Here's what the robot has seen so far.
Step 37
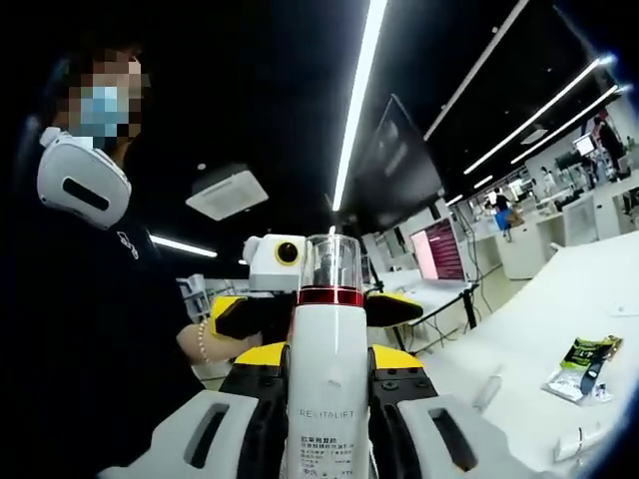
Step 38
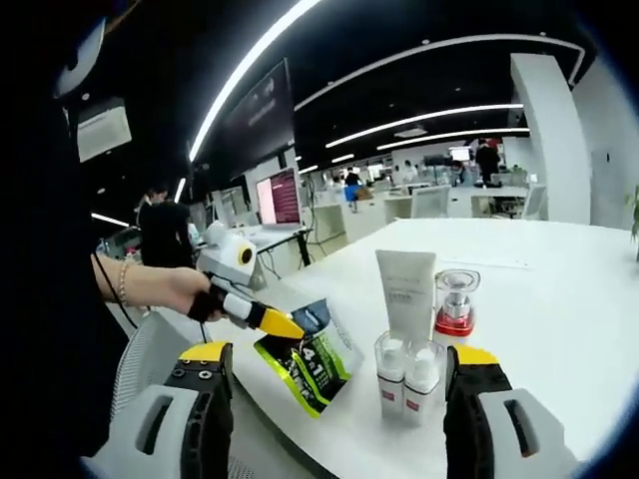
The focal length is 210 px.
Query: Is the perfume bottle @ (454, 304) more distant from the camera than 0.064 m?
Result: yes
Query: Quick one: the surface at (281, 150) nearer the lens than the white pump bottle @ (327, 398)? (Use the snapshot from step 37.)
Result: no
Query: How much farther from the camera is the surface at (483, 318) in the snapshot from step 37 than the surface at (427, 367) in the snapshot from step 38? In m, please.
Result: 1.56 m
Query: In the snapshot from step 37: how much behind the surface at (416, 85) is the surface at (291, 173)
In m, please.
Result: about 1.16 m
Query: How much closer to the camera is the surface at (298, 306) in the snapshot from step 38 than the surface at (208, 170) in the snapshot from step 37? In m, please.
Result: 1.60 m
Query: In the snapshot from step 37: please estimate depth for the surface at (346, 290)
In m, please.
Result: about 0.10 m
